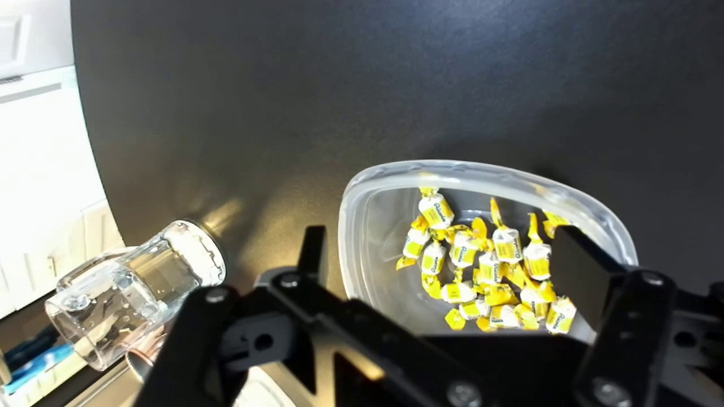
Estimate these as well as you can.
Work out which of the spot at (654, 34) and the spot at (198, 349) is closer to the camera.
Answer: The spot at (198, 349).
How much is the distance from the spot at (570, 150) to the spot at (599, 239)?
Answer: Roughly 2.5 inches.
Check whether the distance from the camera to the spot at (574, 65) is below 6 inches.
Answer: No.
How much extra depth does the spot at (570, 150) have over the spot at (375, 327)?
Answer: Roughly 5.7 inches.
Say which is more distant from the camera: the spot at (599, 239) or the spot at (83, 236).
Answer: The spot at (83, 236).
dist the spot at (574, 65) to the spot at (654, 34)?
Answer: Roughly 1.3 inches.
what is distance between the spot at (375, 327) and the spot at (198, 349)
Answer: Roughly 1.5 inches.
